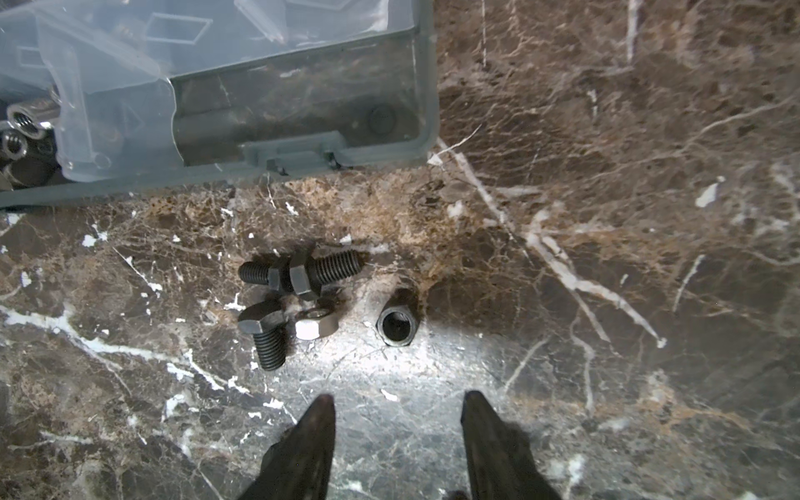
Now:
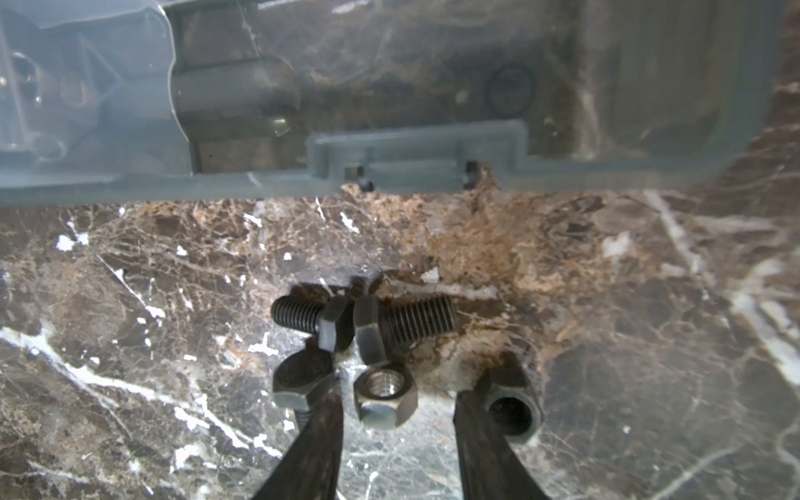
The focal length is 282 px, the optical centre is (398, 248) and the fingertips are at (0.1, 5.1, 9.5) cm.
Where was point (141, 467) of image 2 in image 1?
[138, 420]
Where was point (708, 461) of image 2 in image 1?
[533, 351]
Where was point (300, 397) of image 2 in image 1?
[256, 322]
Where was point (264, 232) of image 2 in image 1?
[235, 220]
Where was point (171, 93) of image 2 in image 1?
[172, 131]
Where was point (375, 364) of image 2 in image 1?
[311, 304]
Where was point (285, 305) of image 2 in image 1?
[247, 265]
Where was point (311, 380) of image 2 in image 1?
[264, 312]
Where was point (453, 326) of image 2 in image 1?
[355, 267]
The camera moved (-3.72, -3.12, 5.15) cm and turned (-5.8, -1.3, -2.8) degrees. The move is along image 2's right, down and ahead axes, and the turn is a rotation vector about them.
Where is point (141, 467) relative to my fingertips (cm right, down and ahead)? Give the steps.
In image 1: (138, 420)
Lens distortion: small
Without the rotation = (138, 420) rotated by (5.8, 1.3, 2.8) degrees = (155, 369)
Parallax in y = 369 - 467 = -98 px
Pixels from centre = 369 - 248 = 121 px
Depth = (focal length * move down - pixels from centre * move ahead) / parallax = (282 * (-3.12) - 121 * 5.15) / (-98) = (-879.84 - 623.15) / (-98) = -1502.99 / (-98) = 15.3 cm
Right of the camera ≈ -14.0 cm
Down from the camera ≈ 11.2 cm
Offset = (right, down, depth) - fingertips = (-14.0, 11.2, 15.3) - (0.1, 5.1, 9.5) = (-14.1, 6.1, 5.8) cm
Between the fingers? no
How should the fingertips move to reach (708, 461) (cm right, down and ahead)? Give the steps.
In image 1: (533, 351)
Lens distortion: small
Without the rotation = (533, 351) rotated by (5.8, 1.3, 2.8) degrees = (532, 327)
Parallax in x = 532 - 708 = -176 px
Pixels from centre = 532 - 398 = 134 px
Depth = (focal length * move right - pixels from centre * move ahead) / parallax = (282 * (-3.72) - 134 * 5.15) / (-176) = (-1049.04 - 690.1) / (-176) = -1739.14 / (-176) = 9.9 cm
Right of the camera ≈ 11.0 cm
Down from the camera ≈ 7.0 cm
Offset = (right, down, depth) - fingertips = (11.0, 7.0, 9.9) - (0.1, 5.1, 9.5) = (10.9, 1.9, 0.4) cm
Between the fingers? no
